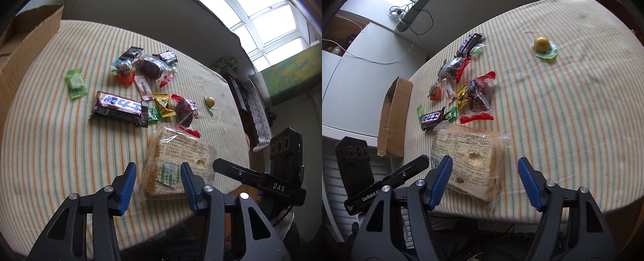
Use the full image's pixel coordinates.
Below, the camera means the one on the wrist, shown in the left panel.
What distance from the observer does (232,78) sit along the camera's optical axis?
0.82m

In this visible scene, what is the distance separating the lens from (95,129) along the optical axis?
13.2 cm

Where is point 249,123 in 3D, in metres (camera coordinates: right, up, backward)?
(0.967, 0.106, -1.060)

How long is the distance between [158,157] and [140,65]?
156 millimetres

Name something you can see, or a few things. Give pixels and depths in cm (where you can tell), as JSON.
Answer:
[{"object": "open cardboard box", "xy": [24, 40]}, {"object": "green candy", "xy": [76, 83], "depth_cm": 12.6}, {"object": "dark chocolate bar", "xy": [119, 108], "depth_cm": 13.6}, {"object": "striped table", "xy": [50, 150]}]

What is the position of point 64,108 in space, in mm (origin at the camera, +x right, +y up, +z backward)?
(-114, 30, -114)

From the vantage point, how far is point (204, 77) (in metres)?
0.33

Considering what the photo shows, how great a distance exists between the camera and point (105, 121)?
0.465 feet

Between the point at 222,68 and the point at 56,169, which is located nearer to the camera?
the point at 56,169

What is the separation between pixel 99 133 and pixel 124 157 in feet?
0.14

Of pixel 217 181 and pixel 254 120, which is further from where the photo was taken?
pixel 254 120

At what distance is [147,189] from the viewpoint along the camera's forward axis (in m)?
0.12

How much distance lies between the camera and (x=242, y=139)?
0.37 m

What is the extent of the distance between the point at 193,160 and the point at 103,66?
192 millimetres

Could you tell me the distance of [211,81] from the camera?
1.162 feet

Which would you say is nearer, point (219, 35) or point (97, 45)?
point (97, 45)

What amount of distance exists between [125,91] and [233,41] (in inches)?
34.57

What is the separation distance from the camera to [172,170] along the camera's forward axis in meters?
0.14
